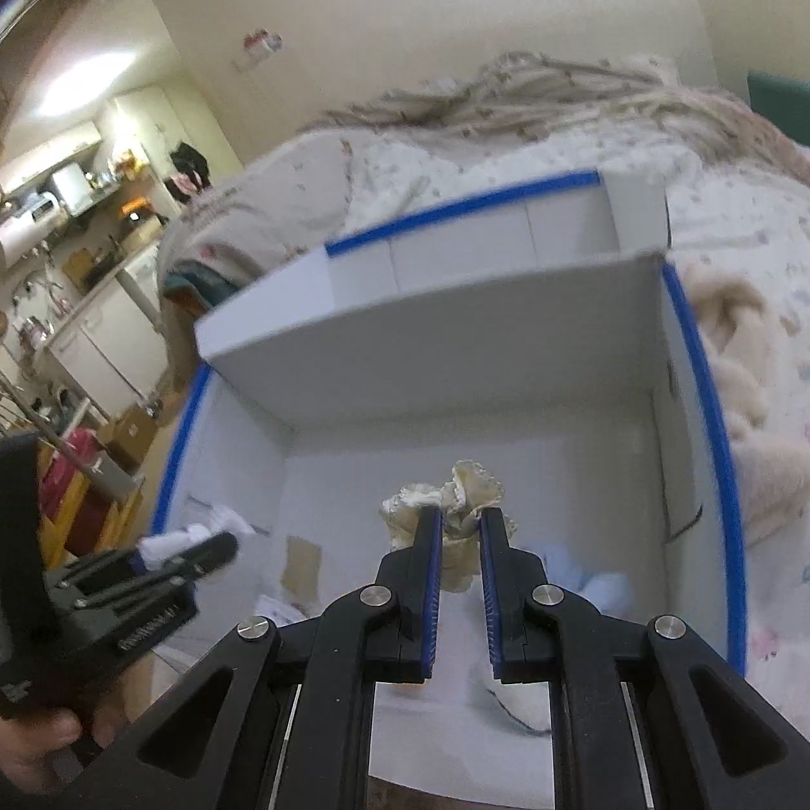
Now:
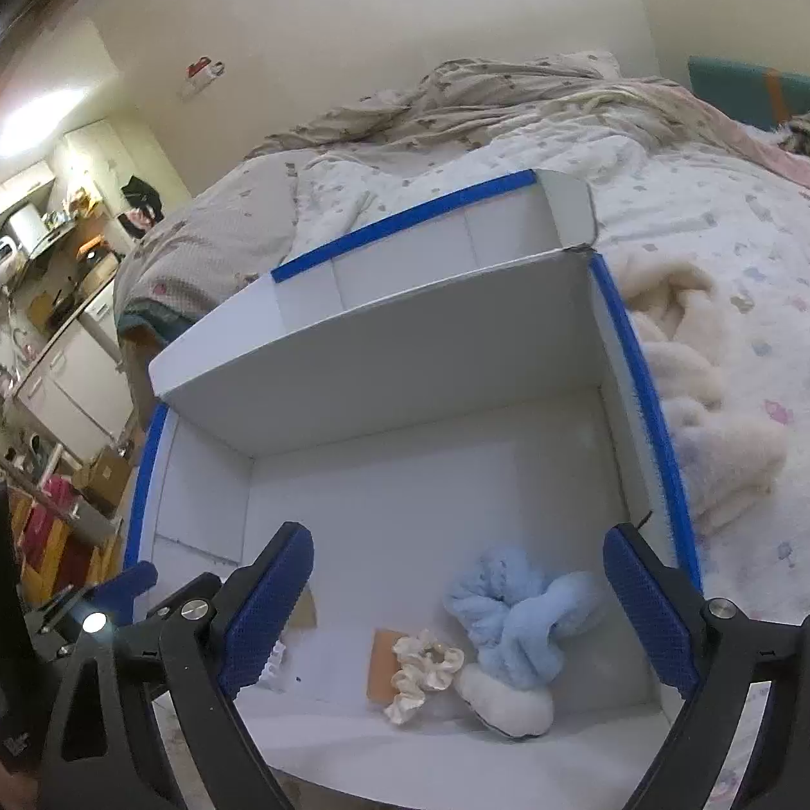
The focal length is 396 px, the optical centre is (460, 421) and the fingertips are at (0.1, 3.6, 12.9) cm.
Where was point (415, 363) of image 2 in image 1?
[476, 351]
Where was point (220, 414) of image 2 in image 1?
[264, 382]
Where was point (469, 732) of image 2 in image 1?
[488, 722]
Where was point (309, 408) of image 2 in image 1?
[360, 384]
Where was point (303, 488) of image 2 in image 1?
[345, 463]
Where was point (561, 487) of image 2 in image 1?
[606, 488]
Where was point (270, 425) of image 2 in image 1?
[317, 398]
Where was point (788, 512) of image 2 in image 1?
out of view
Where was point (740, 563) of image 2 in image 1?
[767, 582]
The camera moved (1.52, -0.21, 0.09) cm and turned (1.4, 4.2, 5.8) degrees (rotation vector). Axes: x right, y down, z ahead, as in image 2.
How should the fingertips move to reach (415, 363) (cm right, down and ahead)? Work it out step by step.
Same point in image 1: (476, 351)
Lens distortion: small
With the camera's turn undone = (476, 351) rotated by (-1.4, -4.2, -5.8) degrees = (440, 361)
Disparity in x = 440 - 415 = 25 px
Pixels from centre = 440 - 460 = -20 px
Depth = (focal length * move right - pixels from centre * move ahead) / disparity = (396 * 1.52 - (-20) * 0.09) / 25 = (601.92 - (-1.8)) / 25 = 603.72 / 25 = 24.1 cm
Right of the camera = (x - centre x) * depth / focal length = (415 - 460) * 24.1 / 396 = -2.7 cm
Down from the camera = (y - centre y) * depth / focal length = (363 - 421) * 24.1 / 396 = -3.5 cm
From the fingertips = (right, down, depth) - fingertips = (-2.7, -3.5, 24.1) - (0.1, 3.6, 12.9) = (-2.8, -7.1, 11.2) cm
Between the fingers? no
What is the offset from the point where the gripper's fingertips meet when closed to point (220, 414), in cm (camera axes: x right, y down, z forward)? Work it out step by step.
Same point in image 1: (264, 382)
Lens distortion: too large to triangulate
Depth ≈ 28.2 cm
Right of the camera ≈ -19.8 cm
Down from the camera ≈ -0.5 cm
From the fingertips = (right, down, depth) - fingertips = (-19.8, -0.5, 28.2) - (0.1, 3.6, 12.9) = (-19.9, -4.1, 15.3) cm
Between the fingers? no
